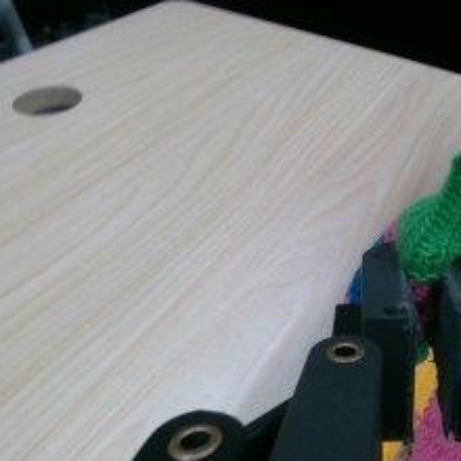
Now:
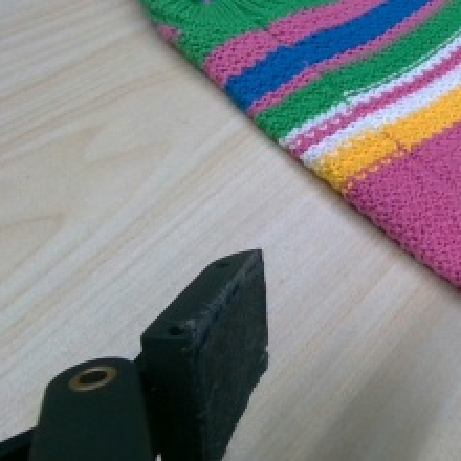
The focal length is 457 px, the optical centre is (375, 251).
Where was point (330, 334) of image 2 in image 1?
out of view
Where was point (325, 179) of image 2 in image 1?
hidden
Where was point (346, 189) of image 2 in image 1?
hidden
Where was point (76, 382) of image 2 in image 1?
on the gripper
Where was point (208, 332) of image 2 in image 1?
on the gripper
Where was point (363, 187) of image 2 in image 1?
hidden
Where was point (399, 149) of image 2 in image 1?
hidden
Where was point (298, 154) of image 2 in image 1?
hidden
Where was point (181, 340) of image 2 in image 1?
on the gripper
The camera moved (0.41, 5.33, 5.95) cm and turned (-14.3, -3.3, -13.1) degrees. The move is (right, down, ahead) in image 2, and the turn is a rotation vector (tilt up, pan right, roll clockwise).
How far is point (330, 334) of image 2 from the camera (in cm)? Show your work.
Match in image 1: out of view, so can't triangulate
Depth ≈ 13.9 cm
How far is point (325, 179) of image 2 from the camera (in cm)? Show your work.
Match in image 1: hidden, so can't triangulate
Depth ≈ 16.1 cm
